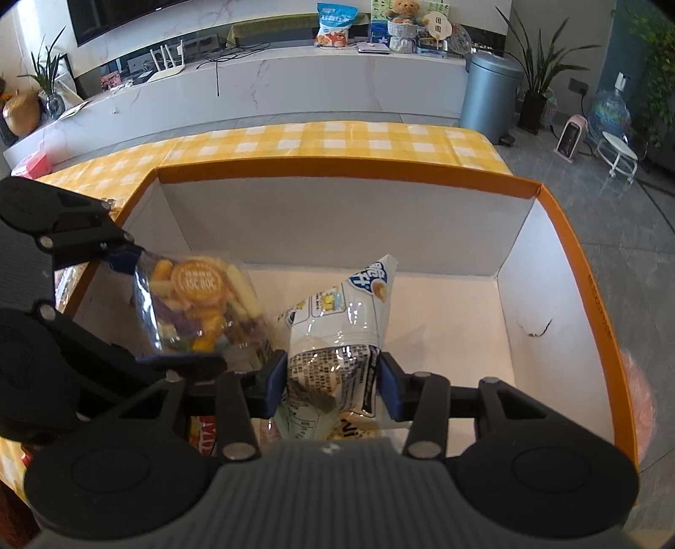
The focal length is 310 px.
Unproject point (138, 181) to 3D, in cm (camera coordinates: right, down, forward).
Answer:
(-28.9, -15.3, 38.7)

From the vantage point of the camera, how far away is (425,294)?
255 mm

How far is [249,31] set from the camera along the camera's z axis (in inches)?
46.23

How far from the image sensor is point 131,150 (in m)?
0.455

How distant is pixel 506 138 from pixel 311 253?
4.567 ft

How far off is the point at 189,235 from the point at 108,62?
1979mm

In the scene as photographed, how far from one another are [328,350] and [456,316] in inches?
6.33

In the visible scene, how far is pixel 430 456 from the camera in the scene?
5.2 centimetres

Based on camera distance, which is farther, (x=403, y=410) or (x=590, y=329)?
(x=590, y=329)

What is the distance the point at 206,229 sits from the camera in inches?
9.46

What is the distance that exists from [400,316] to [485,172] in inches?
4.96

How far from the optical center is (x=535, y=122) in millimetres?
1258

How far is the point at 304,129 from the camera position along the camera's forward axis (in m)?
0.437

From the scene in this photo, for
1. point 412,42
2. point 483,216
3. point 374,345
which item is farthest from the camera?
point 412,42

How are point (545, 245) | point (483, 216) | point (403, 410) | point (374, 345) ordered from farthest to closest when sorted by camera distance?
point (483, 216) → point (545, 245) → point (374, 345) → point (403, 410)

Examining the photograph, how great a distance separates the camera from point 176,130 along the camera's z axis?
132.8cm

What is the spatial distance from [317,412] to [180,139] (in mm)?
515

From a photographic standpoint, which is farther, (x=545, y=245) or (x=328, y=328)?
(x=545, y=245)

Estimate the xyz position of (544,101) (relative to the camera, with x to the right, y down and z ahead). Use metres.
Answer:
(1.092, -0.948, 1.150)

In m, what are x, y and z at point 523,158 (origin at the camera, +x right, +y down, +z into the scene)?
(0.846, -0.557, 1.136)

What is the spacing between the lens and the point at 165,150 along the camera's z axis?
435 mm

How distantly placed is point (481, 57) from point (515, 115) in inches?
21.64

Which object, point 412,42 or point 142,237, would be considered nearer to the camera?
point 142,237
